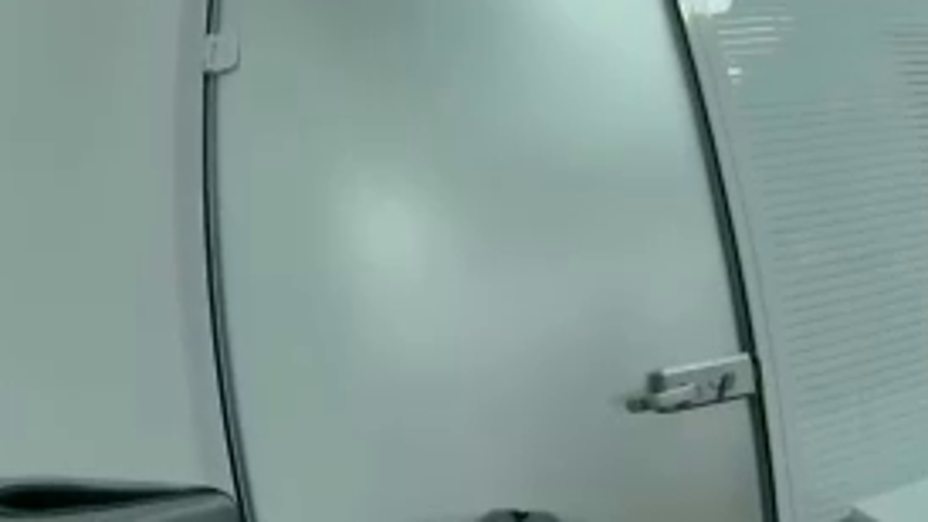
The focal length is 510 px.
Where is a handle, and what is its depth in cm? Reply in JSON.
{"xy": [692, 391], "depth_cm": 74.0}
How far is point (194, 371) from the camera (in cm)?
74.4
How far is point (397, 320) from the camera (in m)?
0.777
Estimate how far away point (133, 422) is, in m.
0.725
